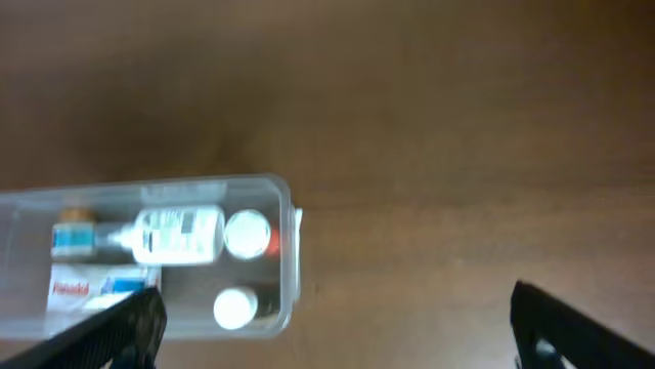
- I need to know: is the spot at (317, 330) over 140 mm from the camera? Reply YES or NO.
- YES
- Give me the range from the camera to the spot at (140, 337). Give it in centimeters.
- 8.2 cm
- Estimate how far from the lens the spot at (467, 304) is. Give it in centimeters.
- 33.5 cm
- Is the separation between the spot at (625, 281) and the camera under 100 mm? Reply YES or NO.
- NO
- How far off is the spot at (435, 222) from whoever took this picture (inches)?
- 13.9 in
